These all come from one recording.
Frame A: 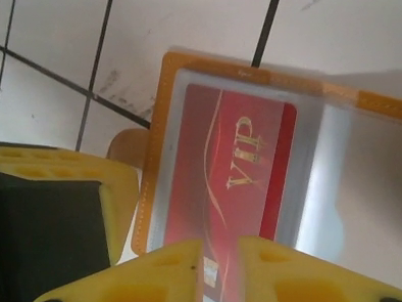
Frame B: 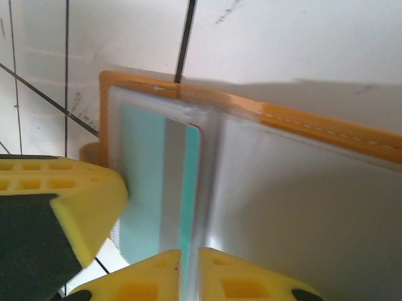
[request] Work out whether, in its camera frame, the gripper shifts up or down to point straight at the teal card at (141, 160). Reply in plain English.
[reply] Move up in the image.
